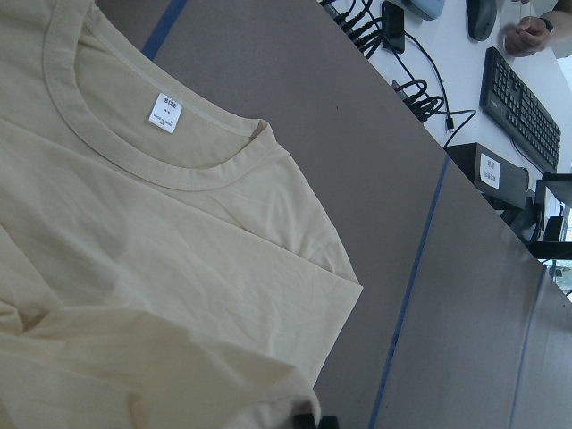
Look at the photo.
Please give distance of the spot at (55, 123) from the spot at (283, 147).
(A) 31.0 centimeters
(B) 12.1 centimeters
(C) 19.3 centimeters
(C) 19.3 centimeters
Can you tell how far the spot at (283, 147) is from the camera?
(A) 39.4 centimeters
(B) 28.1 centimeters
(A) 39.4 centimeters
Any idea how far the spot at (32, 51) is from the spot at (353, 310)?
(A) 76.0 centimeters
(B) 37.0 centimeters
(B) 37.0 centimeters
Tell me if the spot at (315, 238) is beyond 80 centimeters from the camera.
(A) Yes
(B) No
(B) No
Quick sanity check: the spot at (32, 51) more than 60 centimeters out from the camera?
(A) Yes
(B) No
(B) No
